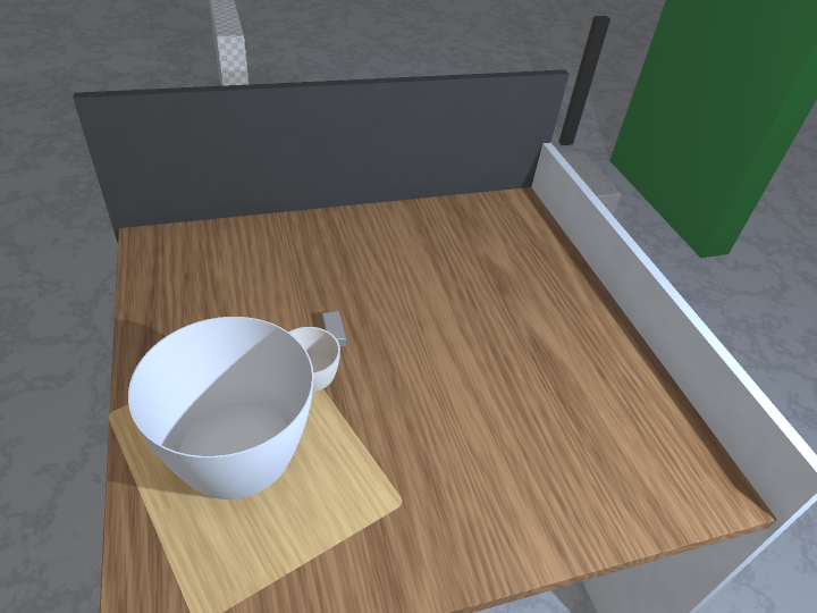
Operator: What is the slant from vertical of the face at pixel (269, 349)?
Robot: Approx. 10 deg
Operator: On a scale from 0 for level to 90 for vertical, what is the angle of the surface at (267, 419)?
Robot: Approx. 0 deg
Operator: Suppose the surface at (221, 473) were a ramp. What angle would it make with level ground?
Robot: Approx. 80 deg
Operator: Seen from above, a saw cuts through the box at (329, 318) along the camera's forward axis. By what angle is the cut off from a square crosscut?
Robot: Approx. 75 deg
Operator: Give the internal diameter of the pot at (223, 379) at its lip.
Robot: Approx. 227 mm
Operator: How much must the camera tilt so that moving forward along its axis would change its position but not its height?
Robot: Approx. 44 deg
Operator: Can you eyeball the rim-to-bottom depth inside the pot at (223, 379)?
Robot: Approx. 157 mm
